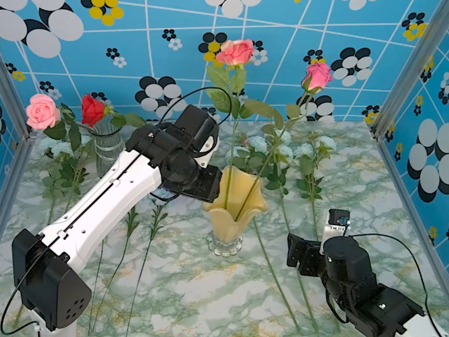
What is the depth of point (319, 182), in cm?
107.4
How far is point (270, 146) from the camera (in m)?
1.120
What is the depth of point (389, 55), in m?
1.051
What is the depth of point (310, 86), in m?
0.721
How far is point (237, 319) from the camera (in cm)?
85.1
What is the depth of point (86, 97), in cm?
86.7
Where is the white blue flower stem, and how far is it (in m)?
(256, 223), 1.001 m
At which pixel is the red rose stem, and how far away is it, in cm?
(94, 111), 85.2 cm
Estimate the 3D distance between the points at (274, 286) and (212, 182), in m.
0.374
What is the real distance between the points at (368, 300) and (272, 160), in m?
0.532
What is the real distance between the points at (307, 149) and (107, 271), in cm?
65.8
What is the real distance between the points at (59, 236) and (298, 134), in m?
0.940
